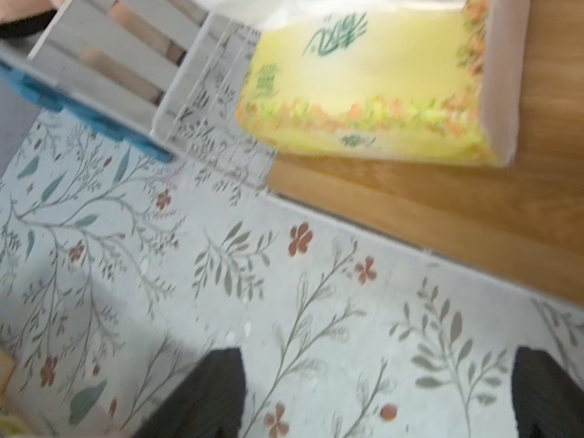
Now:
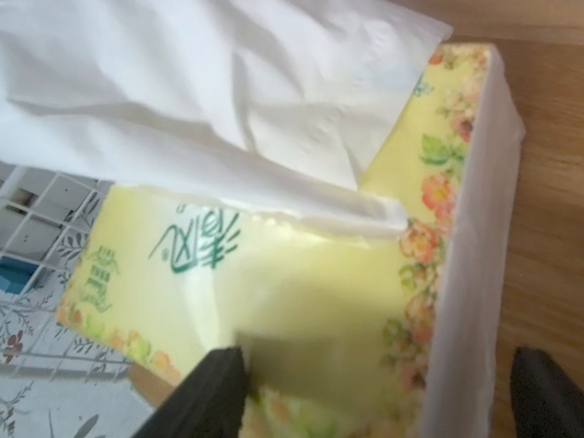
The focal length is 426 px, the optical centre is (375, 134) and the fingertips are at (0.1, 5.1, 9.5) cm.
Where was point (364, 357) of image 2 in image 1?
[447, 65]
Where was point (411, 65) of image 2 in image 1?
out of view
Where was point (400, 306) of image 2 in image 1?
[465, 39]
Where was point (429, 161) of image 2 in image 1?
out of view
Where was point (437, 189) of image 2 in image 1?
out of view
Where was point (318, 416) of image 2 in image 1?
[423, 99]
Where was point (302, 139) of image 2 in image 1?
out of view
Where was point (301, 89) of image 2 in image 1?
out of view
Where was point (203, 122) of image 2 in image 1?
out of view
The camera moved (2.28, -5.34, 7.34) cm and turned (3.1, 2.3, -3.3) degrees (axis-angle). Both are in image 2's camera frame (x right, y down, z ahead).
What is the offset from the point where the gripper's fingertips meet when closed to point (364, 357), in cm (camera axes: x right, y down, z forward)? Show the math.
Match in image 1: (447, 65)
Lens distortion: small, but non-square pixels can throw off triangulation
Depth: about 8.3 cm
Right of the camera: about -0.2 cm
Down from the camera: about 4.0 cm
From the fingertips = (right, down, depth) - fingertips = (-0.2, 4.0, 8.3) - (0.1, 5.1, 9.5) = (-0.3, -1.1, -1.2) cm
Between the fingers? maybe
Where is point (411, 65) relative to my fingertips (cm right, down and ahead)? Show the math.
Match in image 1: out of view, so can't triangulate
Depth: about 10.8 cm
Right of the camera = (x - centre x) * depth / focal length = (411 - 375) * 10.8 / 426 = 0.9 cm
Down from the camera = (y - centre y) * depth / focal length = (65 - 134) * 10.8 / 426 = -1.7 cm
From the fingertips = (right, down, depth) - fingertips = (0.9, -1.7, 10.8) - (0.1, 5.1, 9.5) = (0.8, -6.8, 1.3) cm
Between the fingers? no
